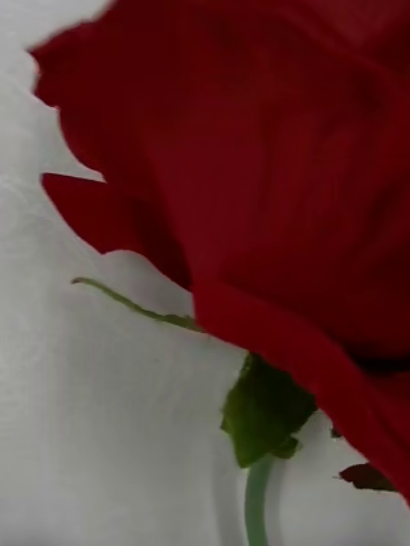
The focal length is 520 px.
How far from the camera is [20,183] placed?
112 mm

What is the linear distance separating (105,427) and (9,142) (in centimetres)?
6.3

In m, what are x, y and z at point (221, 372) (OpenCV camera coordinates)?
(0.004, 0.022, 0.111)

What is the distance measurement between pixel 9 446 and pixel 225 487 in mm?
47

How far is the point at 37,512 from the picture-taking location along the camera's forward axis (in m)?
0.109

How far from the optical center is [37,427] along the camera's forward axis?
0.110 m

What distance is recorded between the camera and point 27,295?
0.111 metres

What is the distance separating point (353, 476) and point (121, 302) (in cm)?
6.4

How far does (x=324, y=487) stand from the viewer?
11.1 cm

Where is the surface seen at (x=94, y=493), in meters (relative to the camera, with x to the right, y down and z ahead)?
(-0.024, 0.048, 0.109)

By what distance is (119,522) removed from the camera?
4.30 inches

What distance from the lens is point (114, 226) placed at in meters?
0.095

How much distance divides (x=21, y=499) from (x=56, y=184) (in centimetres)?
6.7

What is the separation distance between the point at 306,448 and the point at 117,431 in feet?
0.137

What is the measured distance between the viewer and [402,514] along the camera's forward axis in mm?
111

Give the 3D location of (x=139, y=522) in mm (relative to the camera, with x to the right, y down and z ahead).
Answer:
(-14, 55, 109)

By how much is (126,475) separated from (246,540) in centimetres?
3.1

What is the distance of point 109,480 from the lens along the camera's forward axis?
0.110 meters
